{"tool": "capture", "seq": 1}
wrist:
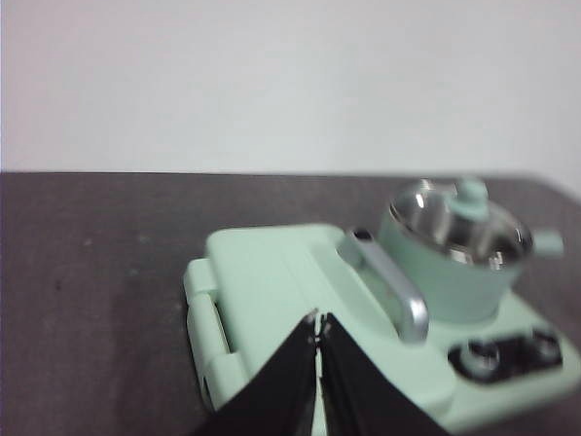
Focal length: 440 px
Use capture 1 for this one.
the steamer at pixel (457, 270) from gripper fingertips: 33 centimetres
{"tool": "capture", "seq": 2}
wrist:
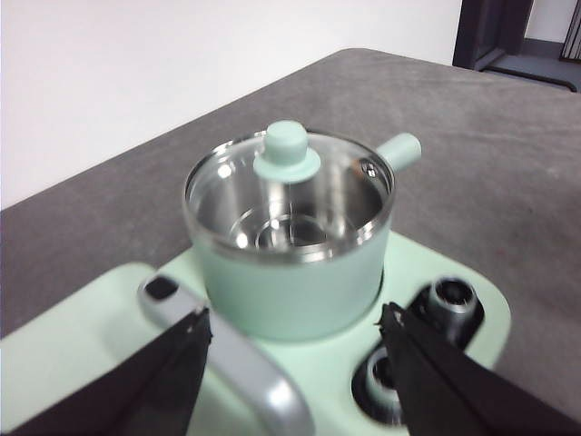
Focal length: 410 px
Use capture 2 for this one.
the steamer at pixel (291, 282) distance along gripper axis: 13 centimetres
